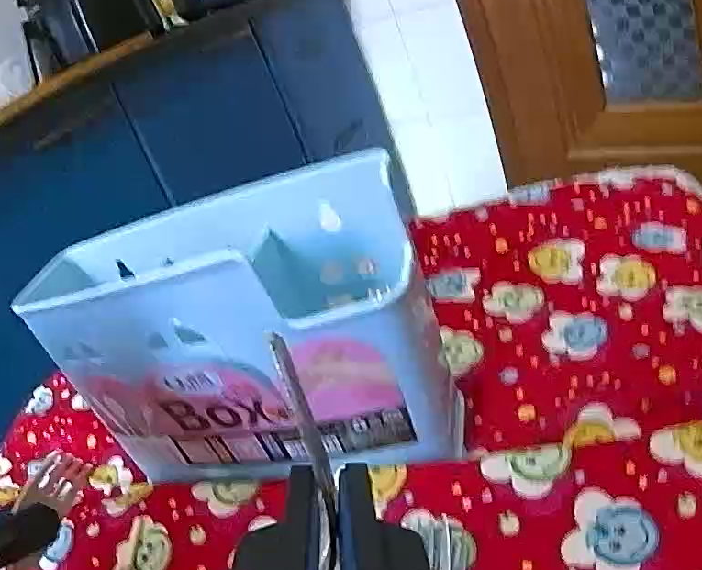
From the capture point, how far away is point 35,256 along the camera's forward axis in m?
0.68

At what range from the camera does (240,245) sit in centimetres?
27.1

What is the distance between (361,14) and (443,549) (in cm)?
140.8

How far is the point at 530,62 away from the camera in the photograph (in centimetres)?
121.8

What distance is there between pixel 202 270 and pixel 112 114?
0.70 meters

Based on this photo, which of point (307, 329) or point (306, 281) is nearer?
point (307, 329)

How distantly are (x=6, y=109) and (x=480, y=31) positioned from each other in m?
1.04

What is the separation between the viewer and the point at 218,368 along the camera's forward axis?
227 millimetres

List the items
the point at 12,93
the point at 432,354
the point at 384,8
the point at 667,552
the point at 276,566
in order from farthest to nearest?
the point at 384,8, the point at 12,93, the point at 432,354, the point at 667,552, the point at 276,566

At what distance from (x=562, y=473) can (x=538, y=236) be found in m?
0.21

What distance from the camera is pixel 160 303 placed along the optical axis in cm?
21.6

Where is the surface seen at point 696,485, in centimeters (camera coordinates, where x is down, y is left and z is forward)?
(7.6, -14.0, 18.4)

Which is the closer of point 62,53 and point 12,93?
point 62,53

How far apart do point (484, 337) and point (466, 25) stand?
112.9 cm

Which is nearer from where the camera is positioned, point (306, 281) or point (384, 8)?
point (306, 281)

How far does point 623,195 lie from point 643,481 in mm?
254

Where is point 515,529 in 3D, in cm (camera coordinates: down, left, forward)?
(9.5, -6.7, 20.2)

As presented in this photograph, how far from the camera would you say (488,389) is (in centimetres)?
29.5

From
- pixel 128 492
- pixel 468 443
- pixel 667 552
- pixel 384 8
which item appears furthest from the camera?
pixel 384 8

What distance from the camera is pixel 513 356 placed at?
0.31 meters

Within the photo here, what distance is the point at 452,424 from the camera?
26.7cm

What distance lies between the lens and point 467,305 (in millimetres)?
361

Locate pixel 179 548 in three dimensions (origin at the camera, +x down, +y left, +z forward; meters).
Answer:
(0.128, 0.084, 0.246)
